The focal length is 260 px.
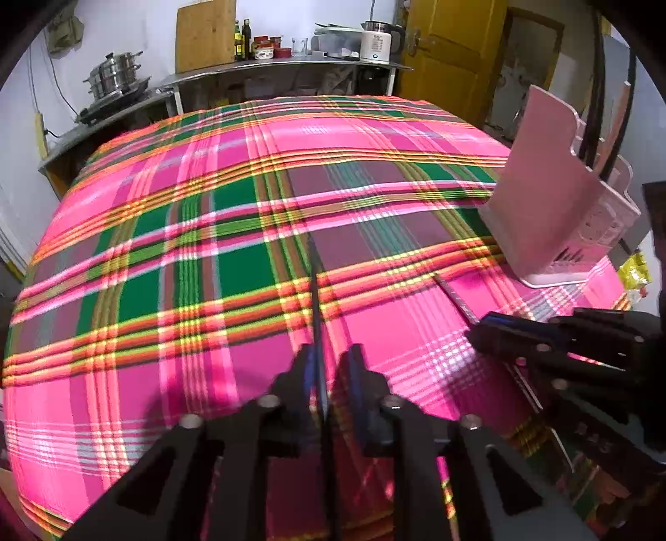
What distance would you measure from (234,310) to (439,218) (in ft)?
0.56

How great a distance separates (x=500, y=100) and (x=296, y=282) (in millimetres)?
3840

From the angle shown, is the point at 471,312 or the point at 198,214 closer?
the point at 471,312

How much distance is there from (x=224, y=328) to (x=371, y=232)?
0.12m

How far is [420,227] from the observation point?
0.18 meters

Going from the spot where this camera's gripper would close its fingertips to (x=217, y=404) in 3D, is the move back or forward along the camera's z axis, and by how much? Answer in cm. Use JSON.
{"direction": "back", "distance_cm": 2.3}

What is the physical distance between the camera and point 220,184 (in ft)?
0.65

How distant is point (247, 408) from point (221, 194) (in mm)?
175

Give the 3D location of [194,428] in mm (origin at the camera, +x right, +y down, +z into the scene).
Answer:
(-41, 43, 61)

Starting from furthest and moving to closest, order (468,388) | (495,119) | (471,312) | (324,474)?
(495,119), (471,312), (468,388), (324,474)

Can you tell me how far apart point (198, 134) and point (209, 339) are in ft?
1.01

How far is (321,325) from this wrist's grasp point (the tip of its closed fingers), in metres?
0.01

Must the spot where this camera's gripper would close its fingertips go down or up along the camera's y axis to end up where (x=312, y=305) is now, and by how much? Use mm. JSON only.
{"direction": "up", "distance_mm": 24}

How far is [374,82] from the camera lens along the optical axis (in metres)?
1.14

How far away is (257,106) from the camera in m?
0.34

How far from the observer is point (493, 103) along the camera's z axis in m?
2.12

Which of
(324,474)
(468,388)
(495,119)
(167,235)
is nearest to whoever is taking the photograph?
(324,474)

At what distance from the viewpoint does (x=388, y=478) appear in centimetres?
9.3

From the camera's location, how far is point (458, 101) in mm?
1247

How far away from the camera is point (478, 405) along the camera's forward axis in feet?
0.37

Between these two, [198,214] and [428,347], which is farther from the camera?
[198,214]

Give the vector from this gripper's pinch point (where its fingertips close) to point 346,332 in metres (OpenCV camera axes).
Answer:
(0.009, -0.010, 0.004)

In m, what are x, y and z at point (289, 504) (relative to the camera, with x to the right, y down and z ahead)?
(-0.018, 0.099, 0.084)

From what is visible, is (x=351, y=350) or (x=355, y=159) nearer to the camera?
(x=351, y=350)

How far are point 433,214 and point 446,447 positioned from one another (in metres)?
0.18

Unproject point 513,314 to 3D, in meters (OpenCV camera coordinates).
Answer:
(0.128, 0.020, 0.144)

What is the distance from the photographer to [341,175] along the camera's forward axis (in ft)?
0.70
